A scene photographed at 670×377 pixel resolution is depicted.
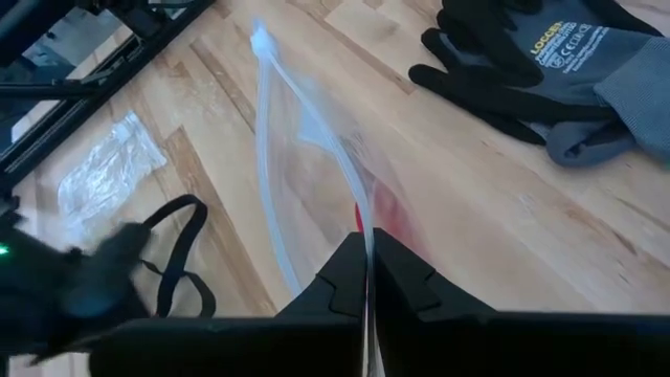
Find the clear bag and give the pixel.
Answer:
(305, 137)

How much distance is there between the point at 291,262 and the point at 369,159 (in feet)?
0.369

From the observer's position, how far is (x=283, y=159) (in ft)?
1.134

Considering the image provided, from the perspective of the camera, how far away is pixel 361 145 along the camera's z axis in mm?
313

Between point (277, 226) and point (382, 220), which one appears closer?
point (382, 220)

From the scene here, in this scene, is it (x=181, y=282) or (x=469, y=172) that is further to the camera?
(x=181, y=282)

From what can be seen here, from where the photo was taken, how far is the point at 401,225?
267 mm

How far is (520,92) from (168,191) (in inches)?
14.65

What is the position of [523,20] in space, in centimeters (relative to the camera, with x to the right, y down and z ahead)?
(15.6, -13.7, 27.5)

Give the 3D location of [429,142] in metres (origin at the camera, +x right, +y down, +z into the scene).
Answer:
(0.082, -0.038, 0.286)

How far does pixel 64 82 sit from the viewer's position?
522mm

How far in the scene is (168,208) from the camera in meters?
0.380

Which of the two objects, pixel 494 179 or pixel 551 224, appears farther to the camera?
pixel 494 179

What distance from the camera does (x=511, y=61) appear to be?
0.270 meters

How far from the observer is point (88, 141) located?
20.60 inches

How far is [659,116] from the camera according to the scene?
0.673 ft

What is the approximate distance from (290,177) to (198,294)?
140 millimetres

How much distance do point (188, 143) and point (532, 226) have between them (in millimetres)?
374
